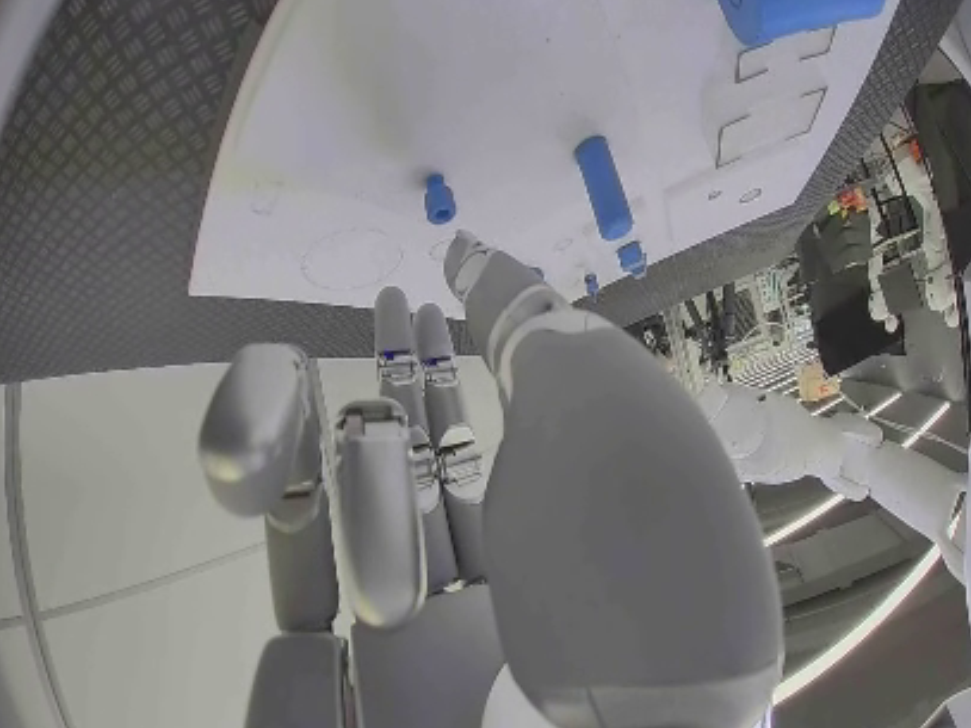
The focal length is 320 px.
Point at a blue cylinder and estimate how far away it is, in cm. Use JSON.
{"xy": [604, 189], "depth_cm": 13.2}
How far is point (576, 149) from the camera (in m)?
0.140
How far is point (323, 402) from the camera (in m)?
0.865
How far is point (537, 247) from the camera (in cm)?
24.3
